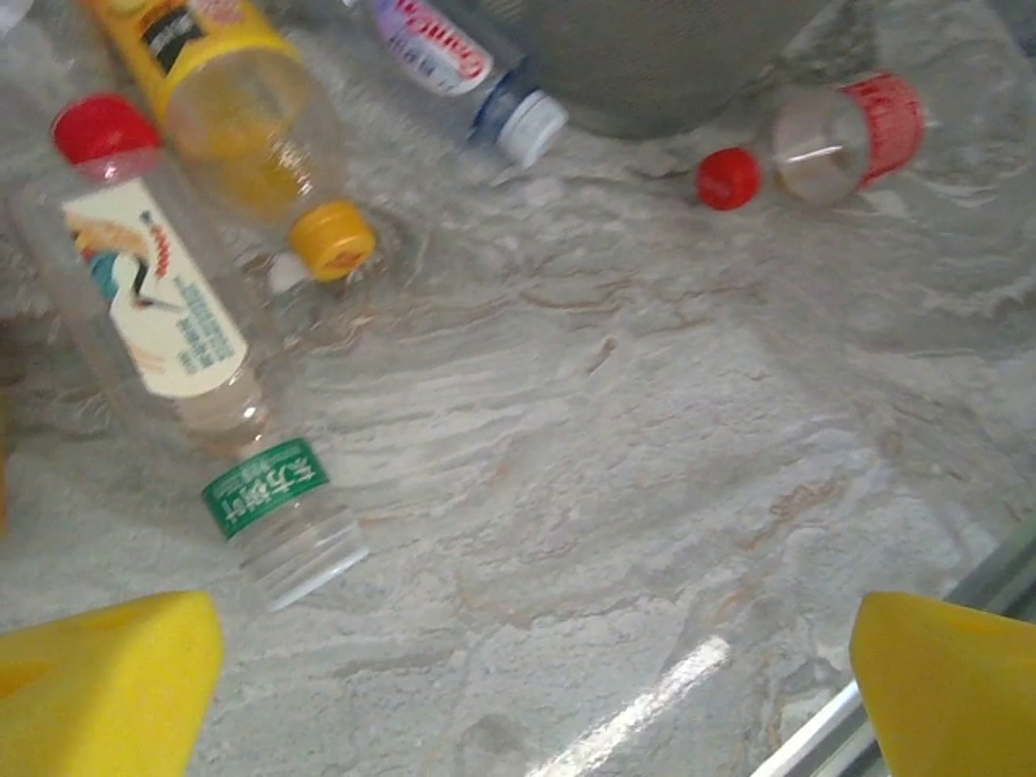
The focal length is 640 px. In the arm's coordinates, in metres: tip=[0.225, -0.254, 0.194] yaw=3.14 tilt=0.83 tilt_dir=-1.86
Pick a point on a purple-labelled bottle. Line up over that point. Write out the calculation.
Purple-labelled bottle: at (445, 39)
Spot straight below the gripper: (405, 619)
Offset right in the picture ≈ -0.005 m (as if seen from straight overhead; perspective puts the point's pixel right of the landing spot)
Offset up in the picture ≈ 0.237 m
Picture right, in the arm's axes = (cos(yaw), sin(yaw)) = (cos(3.14), sin(3.14)) = (-1.000, 0.002)
Picture up, in the arm's axes = (-sin(yaw), cos(yaw)) = (-0.002, -1.000)
Move = offset right × picture right + offset up × picture up = -0.005 × (-1.000, 0.002) + 0.237 × (-0.002, -1.000) = (0.005, -0.237) m
Goal = tip + move = (0.225, -0.254) + (0.005, -0.237) = (0.230, -0.491) m
Length of the move = √(0.005² + (-0.237)²) = 0.237 m
Already lined up (within 0.02 m)? 0.237 ≥ 0.02, so no
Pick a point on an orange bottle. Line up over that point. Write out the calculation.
Orange bottle: at (229, 97)
Spot straight below the gripper: (405, 619)
Offset right in the picture ≈ -0.085 m
Offset up in the picture ≈ 0.187 m
Picture right, in the arm's axes = (cos(yaw), sin(yaw)) = (cos(3.14), sin(3.14)) = (-1.000, 0.002)
Picture up, in the arm's axes = (-sin(yaw), cos(yaw)) = (-0.002, -1.000)
Move = offset right × picture right + offset up × picture up = -0.085 × (-1.000, 0.002) + 0.187 × (-0.002, -1.000) = (0.085, -0.187) m
Goal = tip + move = (0.225, -0.254) + (0.085, -0.187) = (0.310, -0.441) m
Length of the move = √(0.085² + (-0.187)²) = 0.205 m
Already lined up (within 0.02 m)? 0.205 ≥ 0.02, so no
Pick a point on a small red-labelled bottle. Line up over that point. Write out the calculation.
Small red-labelled bottle: at (834, 136)
Spot straight below the gripper: (405, 619)
Offset right in the picture ≈ 0.202 m
Offset up in the picture ≈ 0.238 m
Picture right, in the arm's axes = (cos(yaw), sin(yaw)) = (cos(3.14), sin(3.14)) = (-1.000, 0.002)
Picture up, in the arm's axes = (-sin(yaw), cos(yaw)) = (-0.002, -1.000)
Move = offset right × picture right + offset up × picture up = 0.202 × (-1.000, 0.002) + 0.238 × (-0.002, -1.000) = (-0.202, -0.238) m
Goal = tip + move = (0.225, -0.254) + (-0.202, -0.238) = (0.023, -0.492) m
Length of the move = √((-0.202)² + (-0.238)²) = 0.312 m
Already lined up (within 0.02 m)? 0.312 ≥ 0.02, so no
